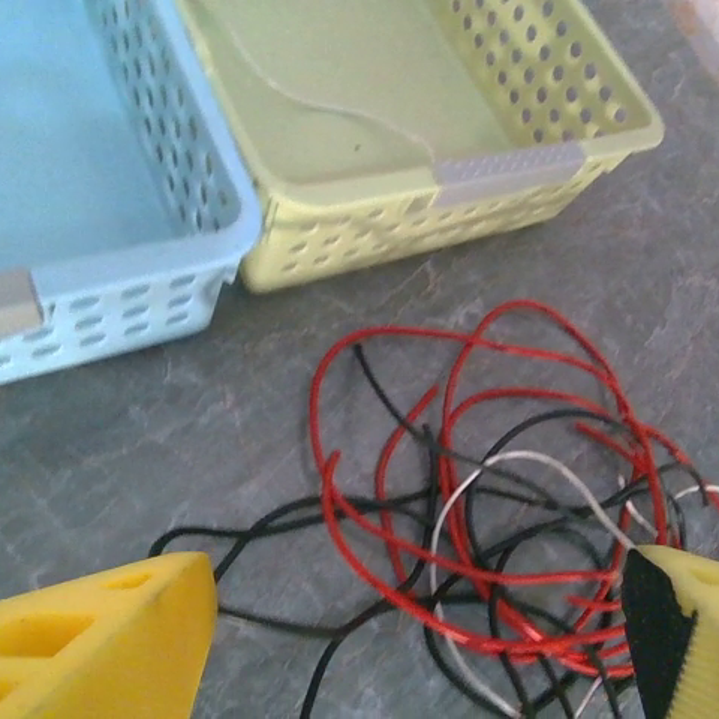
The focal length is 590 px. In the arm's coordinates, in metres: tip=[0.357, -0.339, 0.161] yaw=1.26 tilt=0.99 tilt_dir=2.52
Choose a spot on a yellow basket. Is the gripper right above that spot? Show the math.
Yellow basket: pixel (403, 128)
Where the gripper would land: (256, 622)
Error right in the image ≈ 0.053 m
Error up in the image ≈ 0.256 m
Image right, in the arm's axes = (cos(yaw), sin(yaw)) = (cos(1.26), sin(1.26)) = (0.306, 0.952)
Image up, in the arm's axes = (-sin(yaw), cos(yaw)) = (-0.952, 0.306)
Move = error right · image right + error up · image up = 0.053 · (0.306, 0.952) + 0.256 · (-0.952, 0.306) = (-0.227, 0.129) m
Goal = tip + move = (0.357, -0.339) + (-0.227, 0.129) = (0.130, -0.210) m
Distance to move = √((-0.227)² + 0.129²) = 0.261 m
Lined up (within 0.02 m)? 0.261 ≥ 0.02, so no
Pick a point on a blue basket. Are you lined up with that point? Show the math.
Blue basket: pixel (101, 216)
Where the gripper would land: (256, 622)
Error right in the image ≈ -0.082 m
Error up in the image ≈ 0.153 m
Image right, in the arm's axes = (cos(yaw), sin(yaw)) = (cos(1.26), sin(1.26)) = (0.306, 0.952)
Image up, in the arm's axes = (-sin(yaw), cos(yaw)) = (-0.952, 0.306)
Move = error right · image right + error up · image up = -0.082 · (0.306, 0.952) + 0.153 · (-0.952, 0.306) = (-0.171, -0.031) m
Goal = tip + move = (0.357, -0.339) + (-0.171, -0.031) = (0.186, -0.370) m
Distance to move = √((-0.171)² + (-0.031)²) = 0.174 m
Lined up (within 0.02 m)? 0.174 ≥ 0.02, so no
